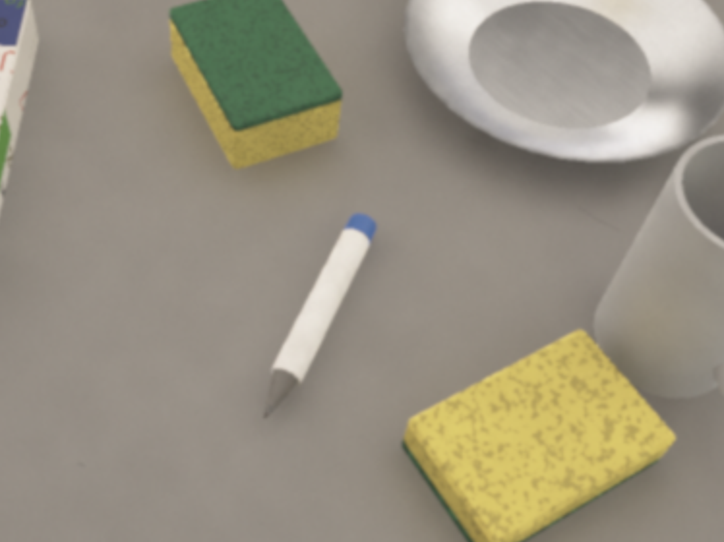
the sponge near [535, 444]-the plate near [570, 47] closer to camera - The sponge.
true distance the spot at [37, 279] to the plate near [570, 47] - 0.339 m.
the marker near [320, 308] depth - 0.473 m.
viewer distance to the spot at [452, 345] - 0.487 m.
nearest pick (the spot at [527, 446], the spot at [612, 239]) - The spot at [527, 446].
the spot at [666, 310] z distance from camera - 0.439 m.
the spot at [37, 279] depth - 0.482 m.
